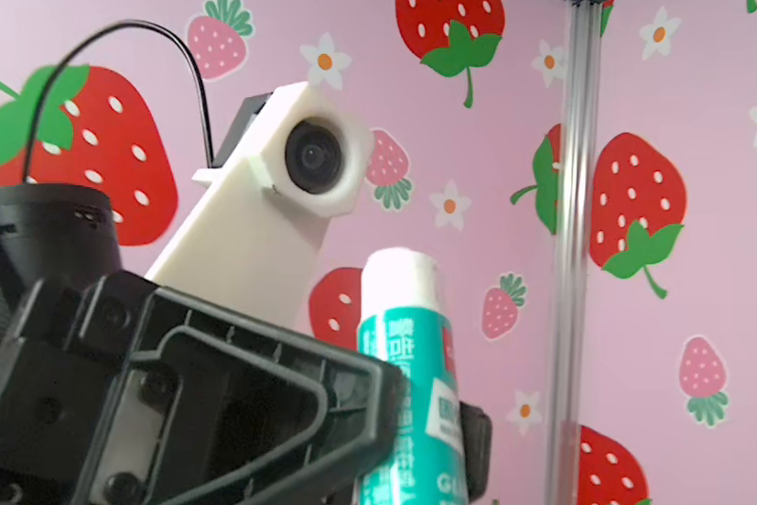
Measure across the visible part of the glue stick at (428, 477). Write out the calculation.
Real span ≈ 1.7 cm
Opposite edges: (367, 477), (465, 477)
Span in the image = 465 - 367 = 98 px
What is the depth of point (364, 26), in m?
0.719
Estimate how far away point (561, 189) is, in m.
0.855
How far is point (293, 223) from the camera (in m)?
0.194
